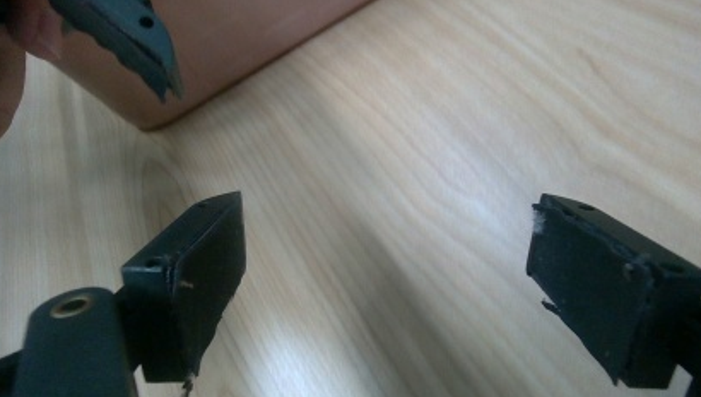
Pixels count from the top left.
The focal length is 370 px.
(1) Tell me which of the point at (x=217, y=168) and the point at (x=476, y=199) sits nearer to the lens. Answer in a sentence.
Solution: That would be the point at (x=476, y=199).
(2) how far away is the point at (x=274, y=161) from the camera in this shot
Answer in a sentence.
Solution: The depth is 20 cm.
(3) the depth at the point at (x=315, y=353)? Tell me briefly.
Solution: 15 cm from the camera.
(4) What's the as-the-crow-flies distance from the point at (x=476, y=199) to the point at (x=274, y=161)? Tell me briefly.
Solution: Around 11 cm.
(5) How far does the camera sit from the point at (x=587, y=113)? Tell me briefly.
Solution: About 17 cm.
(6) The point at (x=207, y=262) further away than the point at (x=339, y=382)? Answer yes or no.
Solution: no
